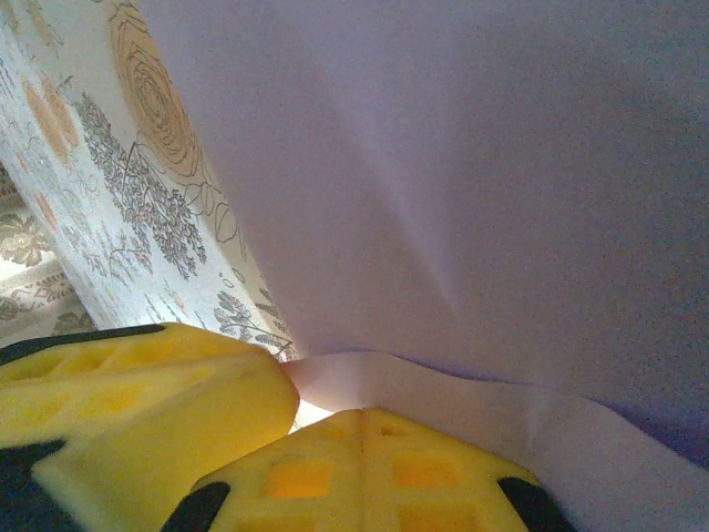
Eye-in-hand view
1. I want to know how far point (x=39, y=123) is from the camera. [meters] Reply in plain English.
Looking through the camera, point (x=39, y=123) is about 0.216 m away.
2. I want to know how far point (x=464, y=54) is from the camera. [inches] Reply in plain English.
In camera coordinates, point (x=464, y=54) has a depth of 1.7 in.
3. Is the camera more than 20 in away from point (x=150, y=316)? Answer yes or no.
no
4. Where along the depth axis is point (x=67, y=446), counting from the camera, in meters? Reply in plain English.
The camera is separated from point (x=67, y=446) by 0.062 m.
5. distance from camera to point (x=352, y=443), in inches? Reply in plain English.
Seen from the camera, point (x=352, y=443) lies at a depth of 2.9 in.
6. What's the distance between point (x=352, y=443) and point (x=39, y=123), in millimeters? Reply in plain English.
The segment joining point (x=352, y=443) and point (x=39, y=123) has a length of 237 mm.
